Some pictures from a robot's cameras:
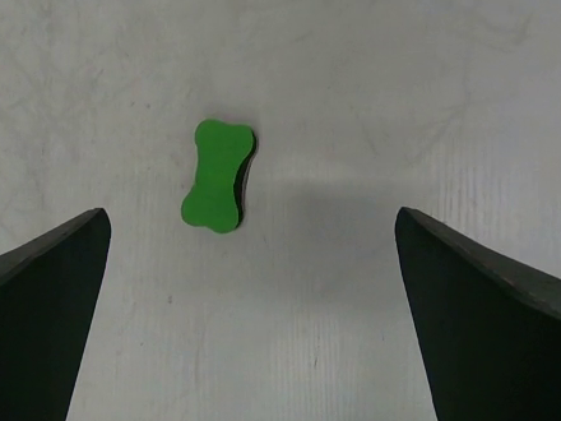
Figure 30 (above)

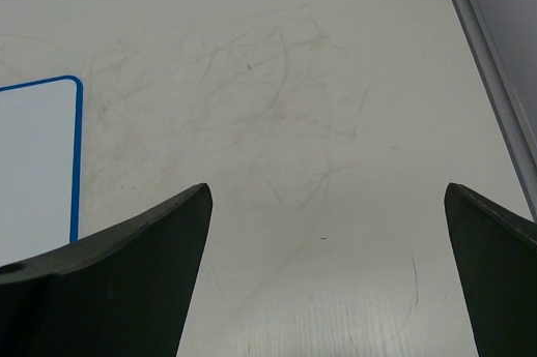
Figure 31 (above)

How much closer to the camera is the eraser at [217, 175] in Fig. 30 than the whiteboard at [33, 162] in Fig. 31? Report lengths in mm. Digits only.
122

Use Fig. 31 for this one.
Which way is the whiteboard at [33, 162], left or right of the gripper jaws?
left

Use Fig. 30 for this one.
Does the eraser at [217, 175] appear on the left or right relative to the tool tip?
left

